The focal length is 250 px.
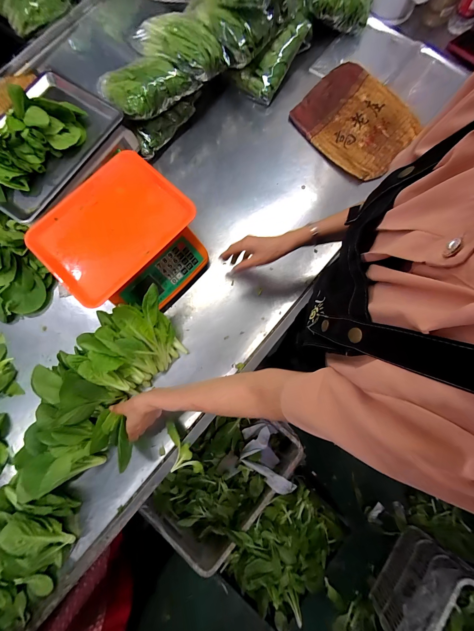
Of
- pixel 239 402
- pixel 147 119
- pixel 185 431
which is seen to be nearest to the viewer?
pixel 239 402

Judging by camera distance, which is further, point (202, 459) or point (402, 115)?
point (202, 459)

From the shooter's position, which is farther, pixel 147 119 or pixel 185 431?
pixel 147 119

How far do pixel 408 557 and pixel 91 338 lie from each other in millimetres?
1636

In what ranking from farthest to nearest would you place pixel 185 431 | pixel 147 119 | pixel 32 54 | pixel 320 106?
pixel 32 54 → pixel 320 106 → pixel 147 119 → pixel 185 431

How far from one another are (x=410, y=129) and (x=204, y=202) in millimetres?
556

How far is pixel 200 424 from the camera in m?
0.53

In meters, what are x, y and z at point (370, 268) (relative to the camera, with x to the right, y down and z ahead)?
(0.142, -0.051, 0.268)

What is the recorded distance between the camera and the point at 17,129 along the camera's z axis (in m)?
0.53

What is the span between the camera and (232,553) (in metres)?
0.96

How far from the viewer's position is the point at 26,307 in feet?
1.96

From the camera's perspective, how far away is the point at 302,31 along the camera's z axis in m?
0.63

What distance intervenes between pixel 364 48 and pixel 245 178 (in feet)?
1.79

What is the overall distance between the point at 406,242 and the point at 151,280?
1.552 feet

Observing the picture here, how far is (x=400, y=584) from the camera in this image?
1078 millimetres

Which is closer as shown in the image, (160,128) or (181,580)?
(160,128)

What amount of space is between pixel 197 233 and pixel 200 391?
0.40 metres

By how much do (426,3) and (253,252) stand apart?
84.6 cm

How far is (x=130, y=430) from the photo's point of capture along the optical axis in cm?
49.0

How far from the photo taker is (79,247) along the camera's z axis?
0.52 m

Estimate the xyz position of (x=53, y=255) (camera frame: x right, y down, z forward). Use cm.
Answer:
(-37.3, -12.2, 51.2)

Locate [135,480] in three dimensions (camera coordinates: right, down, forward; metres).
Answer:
(-0.214, 0.350, 0.533)

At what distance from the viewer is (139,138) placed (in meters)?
0.63
